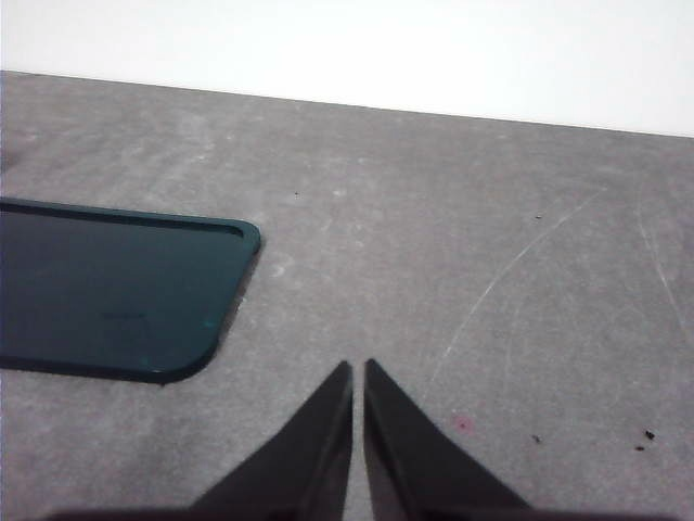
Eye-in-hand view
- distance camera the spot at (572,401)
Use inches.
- 10.8 in.
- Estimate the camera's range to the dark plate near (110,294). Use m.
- 0.313 m.
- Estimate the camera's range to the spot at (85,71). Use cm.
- 69.4 cm.
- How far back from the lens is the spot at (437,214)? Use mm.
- 447 mm.
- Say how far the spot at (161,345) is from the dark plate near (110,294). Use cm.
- 6.4 cm.
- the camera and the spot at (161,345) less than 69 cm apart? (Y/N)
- Y.
